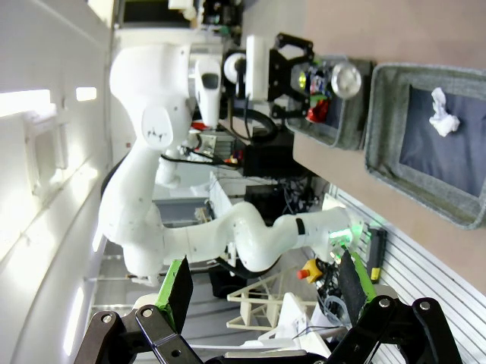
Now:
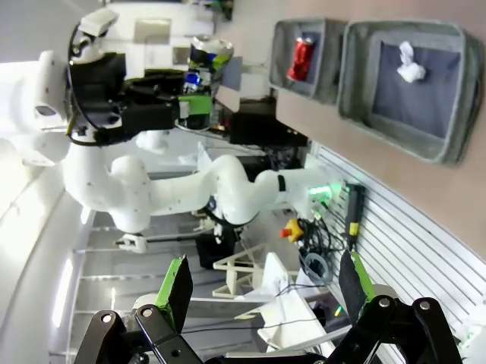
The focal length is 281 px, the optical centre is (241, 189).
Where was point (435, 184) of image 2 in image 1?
[465, 242]
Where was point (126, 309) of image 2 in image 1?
hidden
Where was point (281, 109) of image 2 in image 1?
[299, 153]
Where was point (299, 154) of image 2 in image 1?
[313, 183]
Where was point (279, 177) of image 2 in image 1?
[298, 220]
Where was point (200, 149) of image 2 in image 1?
[212, 180]
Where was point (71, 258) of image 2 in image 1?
[82, 286]
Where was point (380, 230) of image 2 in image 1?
[403, 276]
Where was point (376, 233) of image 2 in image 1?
[398, 278]
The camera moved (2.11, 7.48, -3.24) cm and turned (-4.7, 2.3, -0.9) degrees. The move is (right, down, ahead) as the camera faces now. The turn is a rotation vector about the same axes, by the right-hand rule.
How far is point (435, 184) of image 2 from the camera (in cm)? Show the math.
In image 1: (465, 242)
Lens distortion: too large to triangulate
Estimated depth ≈ 41.4 cm
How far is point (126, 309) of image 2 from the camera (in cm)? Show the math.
In image 1: hidden, so can't triangulate
Estimated depth ≈ 283.7 cm
